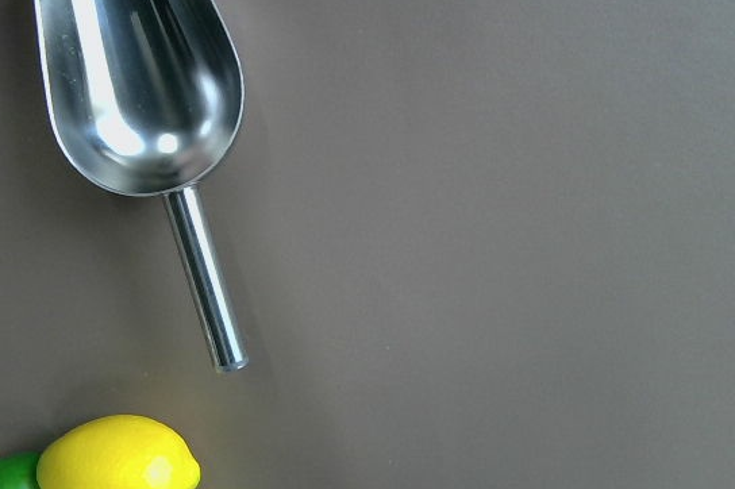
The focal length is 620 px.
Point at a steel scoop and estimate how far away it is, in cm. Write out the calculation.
Pixel: (134, 57)
Endpoints: (63, 155), (238, 128)
Span in pixels = √((238 - 63)² + (155 - 128)²) = 177 px
Actual span ≈ 8.7 cm
Depth = focal length × actual span / span in pixels = 620 × 8.7 / 177 = 30.5 cm
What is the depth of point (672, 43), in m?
0.320
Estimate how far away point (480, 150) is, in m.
0.339
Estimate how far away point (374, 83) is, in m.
0.333
